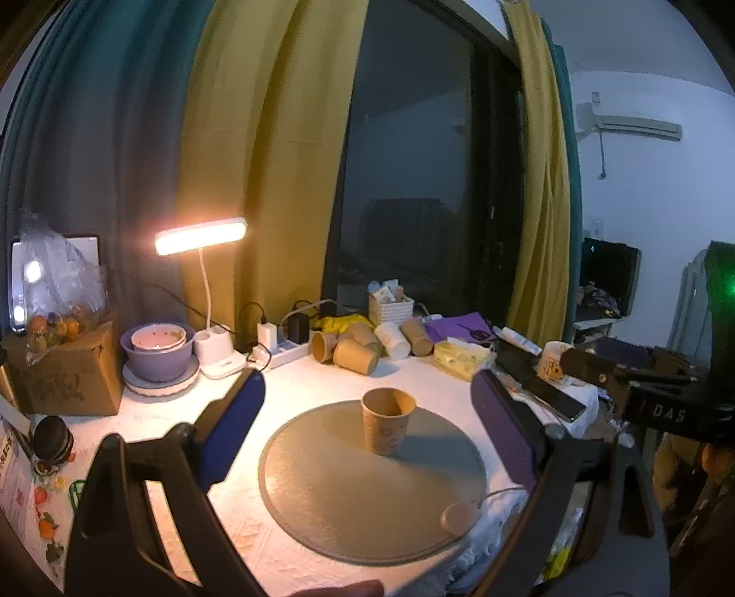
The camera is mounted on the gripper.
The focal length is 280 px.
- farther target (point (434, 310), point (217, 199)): Point (434, 310).
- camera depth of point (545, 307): 1100 millimeters.
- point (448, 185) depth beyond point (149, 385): 748 millimeters.
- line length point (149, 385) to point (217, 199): 380 millimeters.
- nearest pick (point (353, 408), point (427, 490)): Point (427, 490).
